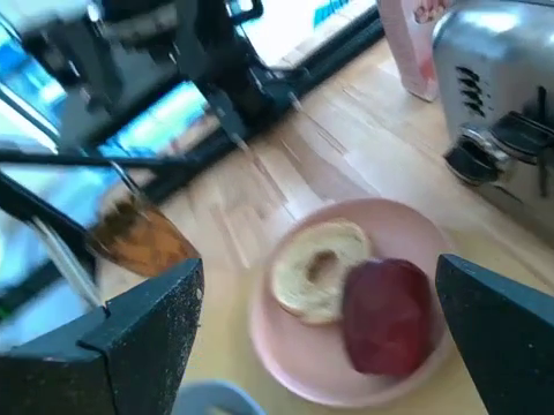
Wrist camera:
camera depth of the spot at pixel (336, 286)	33.8 cm
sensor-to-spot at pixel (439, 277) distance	10.2 cm
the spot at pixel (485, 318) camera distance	8.1 cm
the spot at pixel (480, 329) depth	8.3 cm
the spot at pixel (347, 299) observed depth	27.6 cm
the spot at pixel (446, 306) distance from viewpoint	9.8 cm
